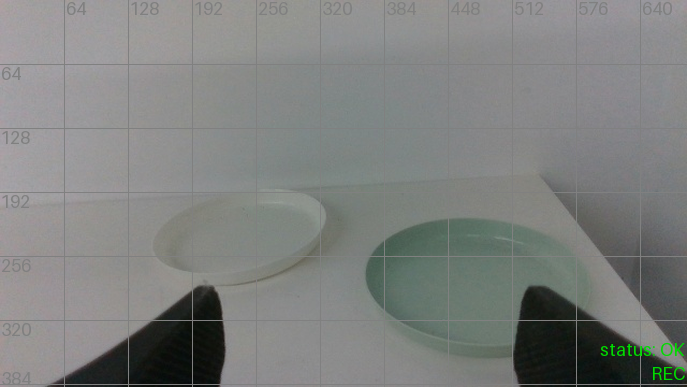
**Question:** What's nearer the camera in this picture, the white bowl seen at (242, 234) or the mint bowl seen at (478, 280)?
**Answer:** the mint bowl

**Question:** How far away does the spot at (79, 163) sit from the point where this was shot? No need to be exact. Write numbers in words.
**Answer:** sixty-five centimetres

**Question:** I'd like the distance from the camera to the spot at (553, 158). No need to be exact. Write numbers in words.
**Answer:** sixty-two centimetres

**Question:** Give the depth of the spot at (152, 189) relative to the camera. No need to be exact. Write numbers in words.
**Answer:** sixty-six centimetres

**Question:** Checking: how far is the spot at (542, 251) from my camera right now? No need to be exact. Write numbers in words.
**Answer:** forty-five centimetres

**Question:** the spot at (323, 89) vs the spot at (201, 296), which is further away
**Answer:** the spot at (323, 89)

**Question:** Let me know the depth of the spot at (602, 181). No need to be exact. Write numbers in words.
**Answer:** sixty-three centimetres

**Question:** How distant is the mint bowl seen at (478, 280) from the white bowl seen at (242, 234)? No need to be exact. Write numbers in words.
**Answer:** twenty-six centimetres

